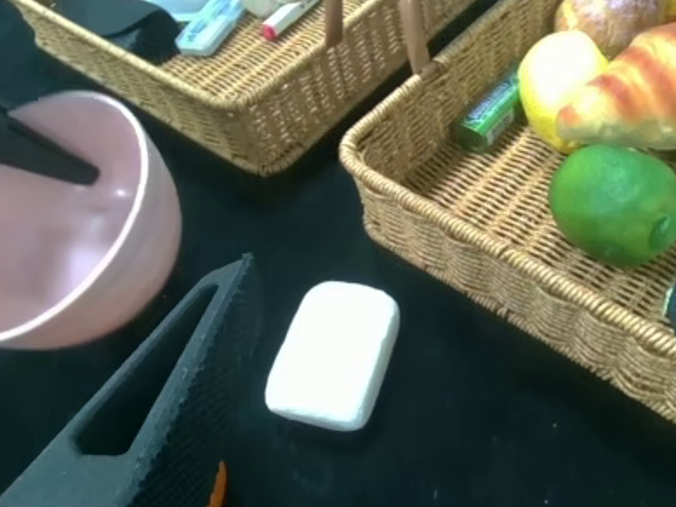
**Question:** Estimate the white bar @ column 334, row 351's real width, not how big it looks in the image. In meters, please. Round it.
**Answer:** Looks like 0.06 meters.

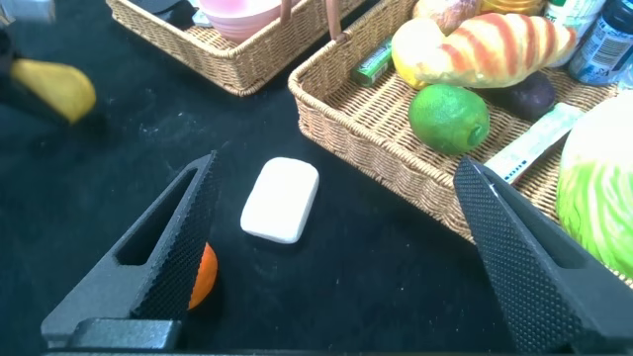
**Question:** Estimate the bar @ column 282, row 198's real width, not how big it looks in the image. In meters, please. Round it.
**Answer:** Looks like 0.06 meters.

